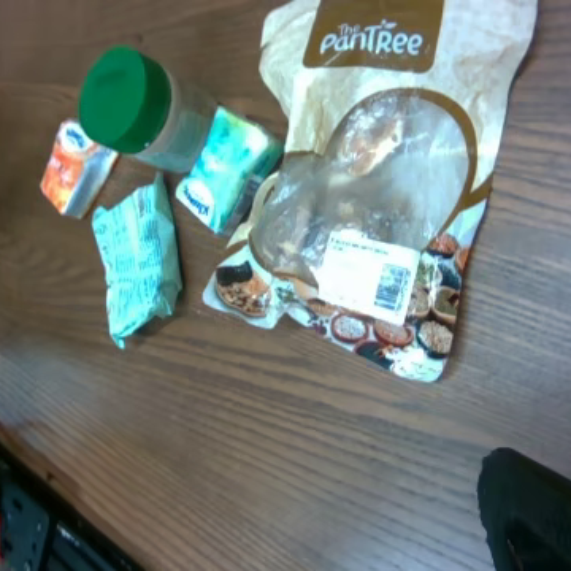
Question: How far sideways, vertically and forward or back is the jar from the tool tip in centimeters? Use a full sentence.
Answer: The hand-frame displacement from the fingertips to the jar is 5.7cm left, 3.4cm up and 26.7cm forward.

